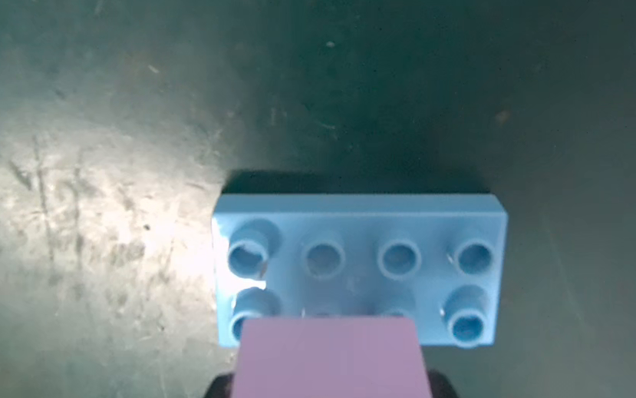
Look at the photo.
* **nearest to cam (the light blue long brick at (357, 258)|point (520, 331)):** the light blue long brick at (357, 258)
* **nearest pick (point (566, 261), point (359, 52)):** point (359, 52)
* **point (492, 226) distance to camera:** 111 millimeters
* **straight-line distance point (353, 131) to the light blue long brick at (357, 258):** 25 millimeters
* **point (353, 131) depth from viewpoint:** 114 millimeters
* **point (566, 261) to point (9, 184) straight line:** 131 millimeters
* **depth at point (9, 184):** 116 millimeters
